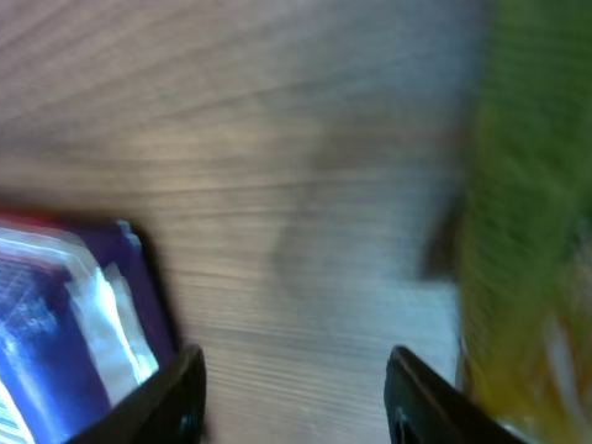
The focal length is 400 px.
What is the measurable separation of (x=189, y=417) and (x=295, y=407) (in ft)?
0.28

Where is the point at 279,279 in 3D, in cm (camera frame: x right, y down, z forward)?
(-0.5, 1.8, 12.9)

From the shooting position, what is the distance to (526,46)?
0.07 metres

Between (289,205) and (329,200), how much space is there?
0.01m

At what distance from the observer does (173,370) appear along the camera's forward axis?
78mm

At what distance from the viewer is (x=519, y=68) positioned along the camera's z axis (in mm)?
75

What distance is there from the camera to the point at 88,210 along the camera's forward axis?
150 millimetres

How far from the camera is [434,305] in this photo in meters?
0.11

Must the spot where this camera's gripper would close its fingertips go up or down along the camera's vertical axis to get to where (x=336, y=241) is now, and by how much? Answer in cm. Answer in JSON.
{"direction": "up", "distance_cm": 2.9}

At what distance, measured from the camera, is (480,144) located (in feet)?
0.28

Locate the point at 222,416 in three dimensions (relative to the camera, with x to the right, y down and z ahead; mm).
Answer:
(-33, 88, 180)

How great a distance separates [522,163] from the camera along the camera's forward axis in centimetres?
8.0

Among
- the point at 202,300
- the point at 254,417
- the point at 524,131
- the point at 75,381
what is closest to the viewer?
the point at 524,131

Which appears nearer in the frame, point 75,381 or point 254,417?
point 75,381

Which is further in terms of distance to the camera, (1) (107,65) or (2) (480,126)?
(1) (107,65)

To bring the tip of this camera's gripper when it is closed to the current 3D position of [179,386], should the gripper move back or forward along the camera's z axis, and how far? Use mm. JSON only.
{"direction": "back", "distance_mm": 20}

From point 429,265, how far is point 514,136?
4.1 centimetres

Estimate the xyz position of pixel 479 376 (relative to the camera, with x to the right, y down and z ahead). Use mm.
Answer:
(45, 38, 98)

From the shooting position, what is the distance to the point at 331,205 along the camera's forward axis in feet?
0.36

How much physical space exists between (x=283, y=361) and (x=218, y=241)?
5.2cm

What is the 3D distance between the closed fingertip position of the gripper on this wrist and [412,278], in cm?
4.1

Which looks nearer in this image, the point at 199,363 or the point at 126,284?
the point at 199,363

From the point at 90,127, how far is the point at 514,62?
0.12 meters

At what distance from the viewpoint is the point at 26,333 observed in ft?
0.35

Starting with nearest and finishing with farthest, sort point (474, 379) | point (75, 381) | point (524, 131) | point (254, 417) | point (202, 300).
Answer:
point (524, 131), point (474, 379), point (75, 381), point (202, 300), point (254, 417)

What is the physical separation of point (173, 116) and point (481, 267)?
92mm

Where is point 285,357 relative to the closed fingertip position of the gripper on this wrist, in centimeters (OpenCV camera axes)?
(-0.3, 1.5, 5.0)
